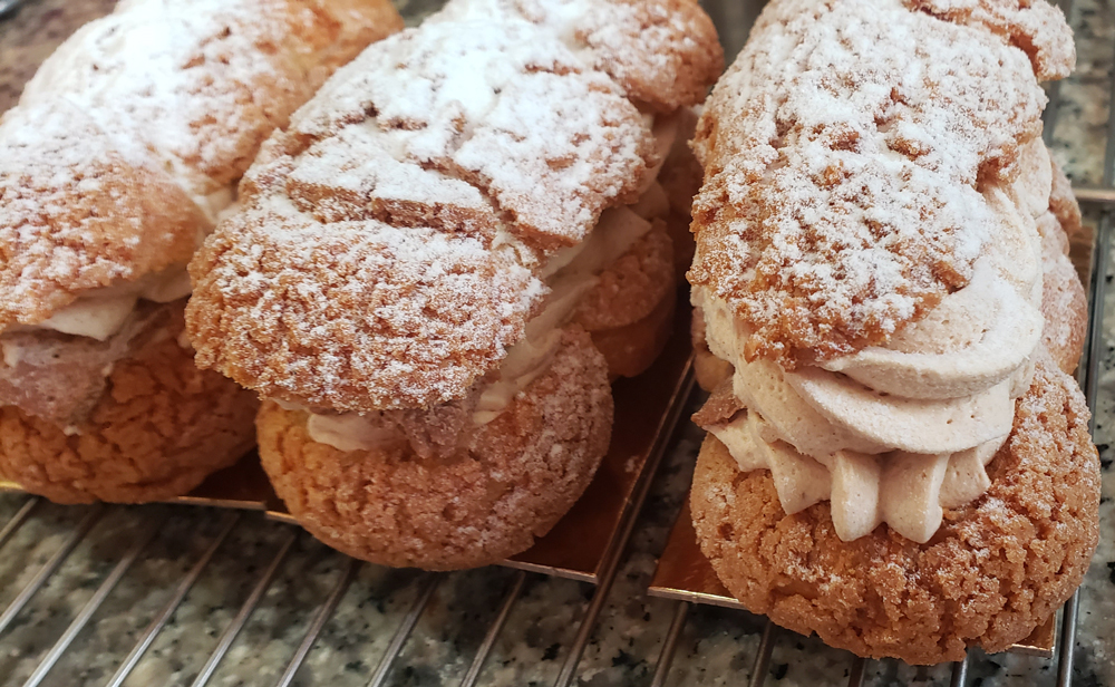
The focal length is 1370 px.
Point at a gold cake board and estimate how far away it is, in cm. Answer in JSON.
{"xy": [707, 589], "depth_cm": 22.1}
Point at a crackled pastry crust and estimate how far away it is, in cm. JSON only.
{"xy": [905, 576], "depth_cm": 19.2}
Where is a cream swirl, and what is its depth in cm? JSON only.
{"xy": [900, 389], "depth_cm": 18.6}
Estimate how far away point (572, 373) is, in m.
0.23
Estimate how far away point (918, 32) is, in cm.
21.5
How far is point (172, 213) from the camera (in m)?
0.24
